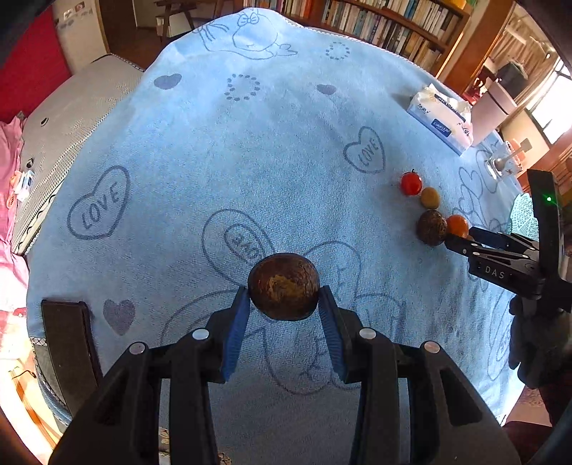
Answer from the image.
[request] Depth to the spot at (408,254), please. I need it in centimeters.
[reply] It's about 20.4 cm away.
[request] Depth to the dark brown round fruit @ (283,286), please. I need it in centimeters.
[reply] It's about 11.1 cm away.
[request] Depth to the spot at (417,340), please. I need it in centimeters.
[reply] It's about 17.4 cm away.
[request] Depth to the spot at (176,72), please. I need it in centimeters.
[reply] It's about 19.3 cm away.
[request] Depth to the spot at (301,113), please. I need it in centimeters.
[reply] It's about 24.3 cm away.
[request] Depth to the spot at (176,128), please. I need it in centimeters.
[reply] It's about 19.3 cm away.
